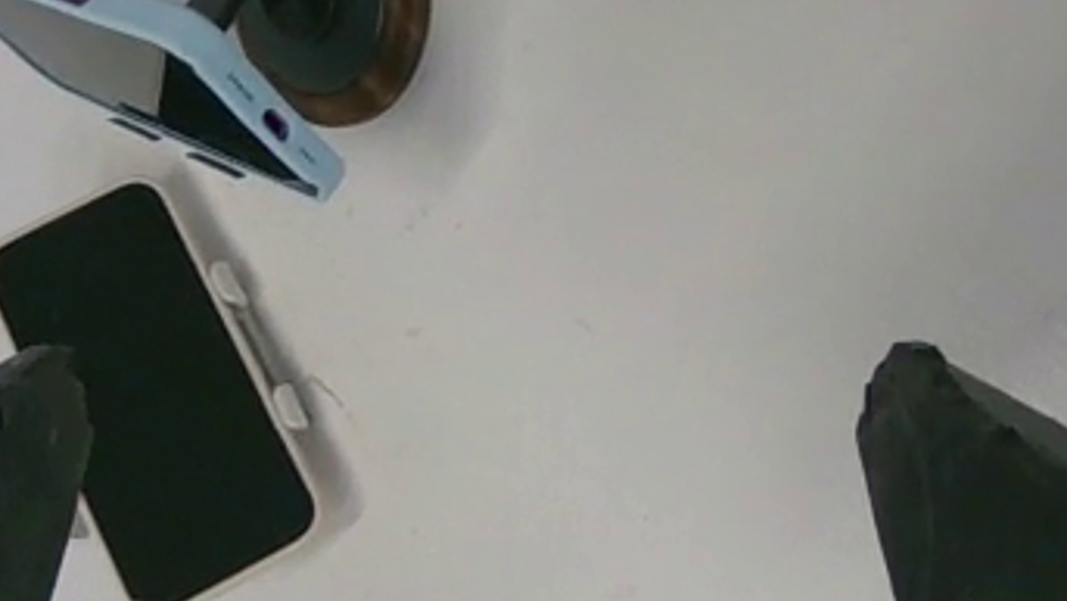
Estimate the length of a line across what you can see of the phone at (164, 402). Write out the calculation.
Actual size ≈ 14.6 cm
Endpoints: (69, 211), (249, 571)
Size in pixels = √((249 − 69)² + (571 − 211)²) = 402 px
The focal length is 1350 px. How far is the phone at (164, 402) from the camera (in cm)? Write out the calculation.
Distance from the camera = focal length × actual size ÷ size in pixels = 1350 × 14.6 ÷ 402 = 49.0 cm
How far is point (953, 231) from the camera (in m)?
0.312
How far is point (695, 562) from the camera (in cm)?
38.2
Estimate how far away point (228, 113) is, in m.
0.353
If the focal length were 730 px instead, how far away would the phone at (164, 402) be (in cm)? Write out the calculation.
Distance from the camera = focal length × actual size ÷ size in pixels = 730 × 14.6 ÷ 402 = 26.5 cm
